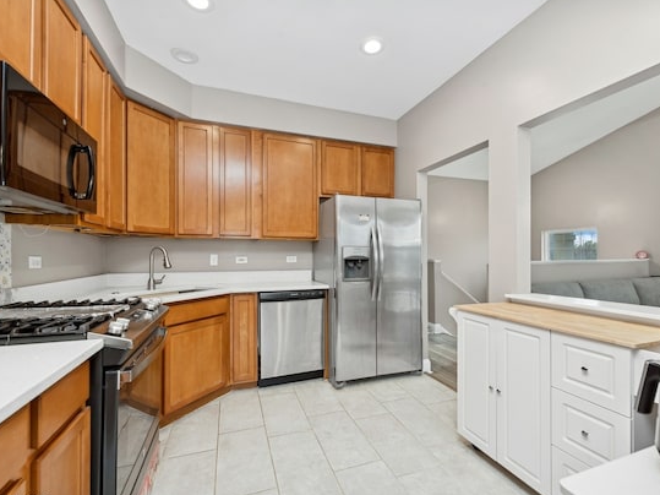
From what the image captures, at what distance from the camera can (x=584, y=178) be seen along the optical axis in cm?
508

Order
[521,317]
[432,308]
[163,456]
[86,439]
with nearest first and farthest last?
[86,439] → [521,317] → [163,456] → [432,308]

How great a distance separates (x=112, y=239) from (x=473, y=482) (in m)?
3.30

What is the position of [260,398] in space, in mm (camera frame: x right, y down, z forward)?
(-585, 1276, 2617)

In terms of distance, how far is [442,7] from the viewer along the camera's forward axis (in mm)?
1940

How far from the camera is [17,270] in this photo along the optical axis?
1.73m

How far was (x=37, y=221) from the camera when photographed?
5.33 feet

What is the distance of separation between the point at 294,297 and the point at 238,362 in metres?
0.75

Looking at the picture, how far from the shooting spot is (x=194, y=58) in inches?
98.0

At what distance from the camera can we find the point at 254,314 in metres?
2.79

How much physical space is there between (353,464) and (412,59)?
2.88 meters

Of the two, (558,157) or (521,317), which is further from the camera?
(558,157)

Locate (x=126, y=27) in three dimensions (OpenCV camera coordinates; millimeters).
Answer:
(-1380, -1493, 2157)

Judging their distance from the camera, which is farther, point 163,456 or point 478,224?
point 478,224

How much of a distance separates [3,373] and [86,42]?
182 cm

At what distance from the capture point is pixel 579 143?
5037mm

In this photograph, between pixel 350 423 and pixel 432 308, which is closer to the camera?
pixel 350 423

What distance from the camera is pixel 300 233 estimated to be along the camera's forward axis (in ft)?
10.6

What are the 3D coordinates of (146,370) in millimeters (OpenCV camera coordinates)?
(-895, 602, 1528)

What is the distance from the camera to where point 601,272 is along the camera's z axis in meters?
3.73

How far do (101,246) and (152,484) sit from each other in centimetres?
203

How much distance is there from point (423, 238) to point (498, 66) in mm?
1563

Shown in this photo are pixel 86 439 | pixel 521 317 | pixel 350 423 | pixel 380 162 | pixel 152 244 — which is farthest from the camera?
pixel 380 162
